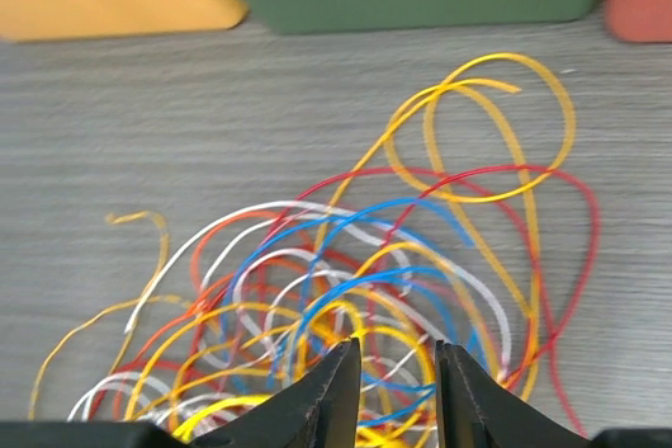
<question>Measuring sideways from the orange tray located at (638,18), which edge of the frame, left or right, could a ruler reach in the shortest distance?
Options: left | right</question>
<answer>right</answer>
<question>Suppose the orange tray located at (638,18) gets bumped leftward in the photo. Does that move it toward the centre?
Options: yes | no</question>
<answer>yes</answer>
